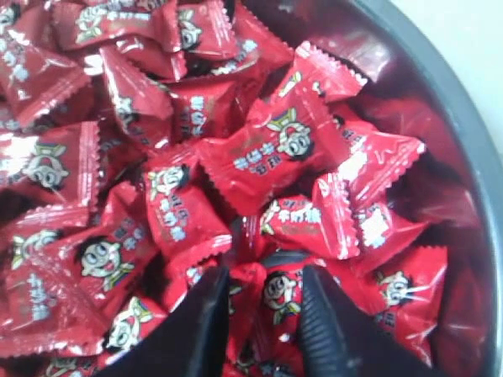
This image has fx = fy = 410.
How far ahead of the fingertips, along the gripper's axis, is the candies at x=277, y=151?
=> About 0.7 in along the axis.
Determine the lateral and vertical displacement of the end effector required to align it with the candies at x=277, y=151 in the gripper frame.
=> Needs 0.2 in right and 1.5 in up to point at the candies at x=277, y=151.
